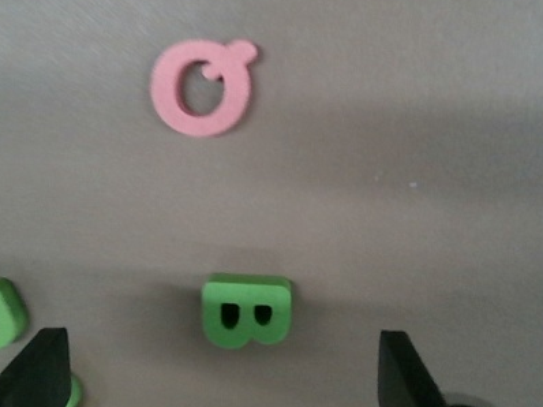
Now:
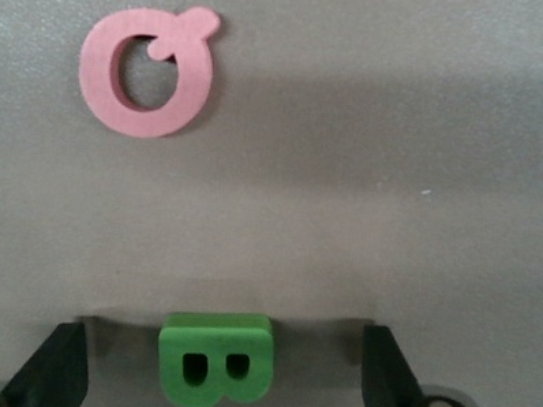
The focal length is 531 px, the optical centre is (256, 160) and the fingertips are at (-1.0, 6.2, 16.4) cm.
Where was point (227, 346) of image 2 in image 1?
[255, 299]
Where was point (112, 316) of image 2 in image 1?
[167, 273]
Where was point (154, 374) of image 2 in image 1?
[199, 318]
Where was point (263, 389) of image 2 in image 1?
[283, 334]
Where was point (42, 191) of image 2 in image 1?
[118, 176]
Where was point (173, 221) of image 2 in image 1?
[217, 202]
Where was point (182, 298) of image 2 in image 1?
[221, 261]
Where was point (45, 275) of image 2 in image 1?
[117, 240]
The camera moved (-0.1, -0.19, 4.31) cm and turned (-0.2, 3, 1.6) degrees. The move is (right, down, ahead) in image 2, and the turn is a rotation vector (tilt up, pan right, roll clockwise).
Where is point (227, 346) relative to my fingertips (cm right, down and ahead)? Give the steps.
Same point in image 1: (255, 299)
Lens distortion: small
Without the rotation = (255, 299) rotated by (0.2, -3, -1.6) degrees = (231, 298)
Parallax in y = 298 - 346 = -48 px
Pixels from centre = 298 - 160 = 138 px
Depth = (focal length * move down - pixels from centre * move ahead) / parallax = (531 * (-0.19) - 138 * 4.31) / (-48) = (-100.89 - 594.78) / (-48) = -695.67 / (-48) = 14.5 cm
Right of the camera = (x - centre x) * depth / focal length = (227 - 256) * 14.5 / 531 = -0.8 cm
Down from the camera = (y - centre y) * depth / focal length = (346 - 160) * 14.5 / 531 = 5.1 cm
Offset = (right, down, depth) - fingertips = (-0.8, 5.1, 14.5) - (-1.0, 6.2, 16.4) = (0.2, -1.1, -1.9) cm
Is that point where the fingertips would close? maybe
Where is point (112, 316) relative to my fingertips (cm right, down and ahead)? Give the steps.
Same point in image 1: (167, 273)
Lens distortion: small
Without the rotation = (167, 273) rotated by (0.2, -3, -1.6) degrees = (141, 275)
Parallax in y = 275 - 316 = -41 px
Pixels from centre = 275 - 160 = 115 px
Depth = (focal length * move down - pixels from centre * move ahead) / parallax = (531 * (-0.19) - 115 * 4.31) / (-41) = (-100.89 - 495.65) / (-41) = -596.54 / (-41) = 14.5 cm
Right of the camera = (x - centre x) * depth / focal length = (112 - 256) * 14.5 / 531 = -3.9 cm
Down from the camera = (y - centre y) * depth / focal length = (316 - 160) * 14.5 / 531 = 4.3 cm
Offset = (right, down, depth) - fingertips = (-3.9, 4.3, 14.5) - (-1.0, 6.2, 16.4) = (-2.9, -1.9, -1.9) cm
Is that point where the fingertips would close? no
